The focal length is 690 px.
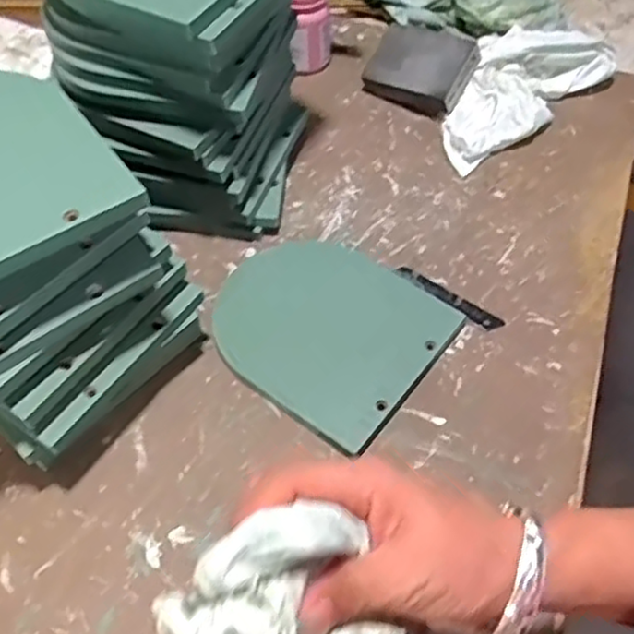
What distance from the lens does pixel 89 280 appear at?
429 mm

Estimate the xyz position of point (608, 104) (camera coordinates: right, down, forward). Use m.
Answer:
(0.306, -0.222, 0.722)

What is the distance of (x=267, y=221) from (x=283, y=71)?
13.9cm

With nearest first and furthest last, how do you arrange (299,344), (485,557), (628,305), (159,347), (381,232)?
(485,557), (159,347), (299,344), (381,232), (628,305)

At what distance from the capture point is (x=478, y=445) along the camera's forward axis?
19.62 inches

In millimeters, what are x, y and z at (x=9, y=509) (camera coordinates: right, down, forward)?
(-209, 131, 476)

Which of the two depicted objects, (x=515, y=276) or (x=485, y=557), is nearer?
(x=485, y=557)

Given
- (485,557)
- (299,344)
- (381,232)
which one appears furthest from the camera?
(381,232)

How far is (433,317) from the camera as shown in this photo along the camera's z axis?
0.55 m

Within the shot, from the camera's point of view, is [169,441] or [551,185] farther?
[551,185]

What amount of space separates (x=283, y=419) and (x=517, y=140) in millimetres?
363

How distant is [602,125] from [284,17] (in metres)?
0.35

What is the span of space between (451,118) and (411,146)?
5.2 centimetres

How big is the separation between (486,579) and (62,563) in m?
0.30

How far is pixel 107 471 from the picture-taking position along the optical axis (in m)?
0.49

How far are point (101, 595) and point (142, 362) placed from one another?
0.15 meters

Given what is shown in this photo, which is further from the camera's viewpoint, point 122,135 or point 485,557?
point 122,135

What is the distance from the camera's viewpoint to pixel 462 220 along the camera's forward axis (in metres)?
0.63

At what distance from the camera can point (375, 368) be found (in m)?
0.53

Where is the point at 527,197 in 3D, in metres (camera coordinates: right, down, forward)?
(0.194, -0.110, 0.636)

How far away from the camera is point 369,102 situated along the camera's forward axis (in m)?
0.73

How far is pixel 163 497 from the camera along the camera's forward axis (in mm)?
481

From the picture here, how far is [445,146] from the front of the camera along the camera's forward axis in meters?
0.68
